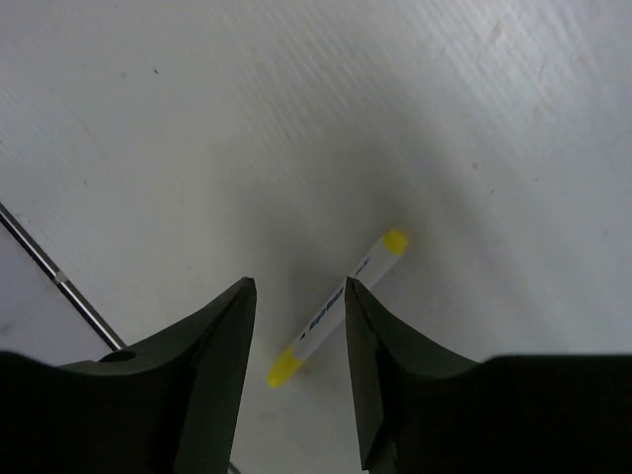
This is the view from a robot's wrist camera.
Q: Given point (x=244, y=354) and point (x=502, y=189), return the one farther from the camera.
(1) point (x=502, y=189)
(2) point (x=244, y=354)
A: 1
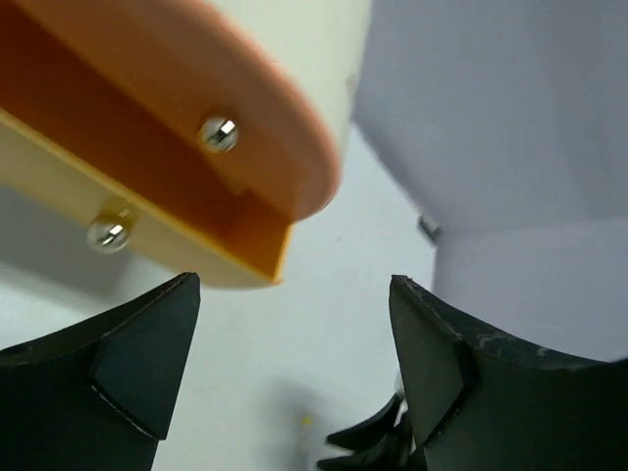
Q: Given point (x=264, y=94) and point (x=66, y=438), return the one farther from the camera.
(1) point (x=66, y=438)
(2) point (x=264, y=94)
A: 2
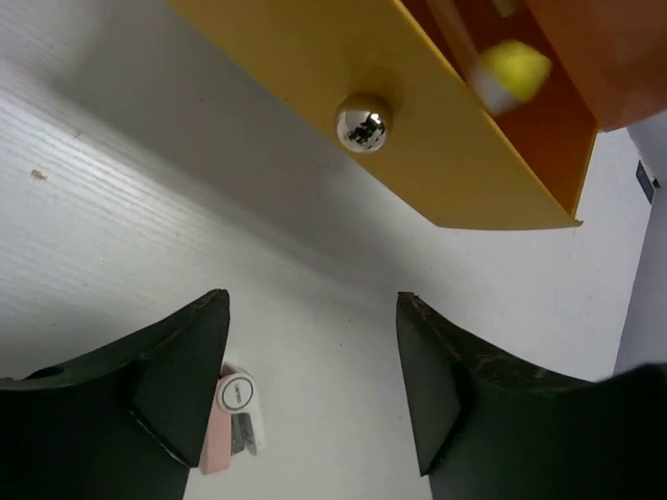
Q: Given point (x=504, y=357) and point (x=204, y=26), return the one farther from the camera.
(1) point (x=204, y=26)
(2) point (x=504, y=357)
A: 1
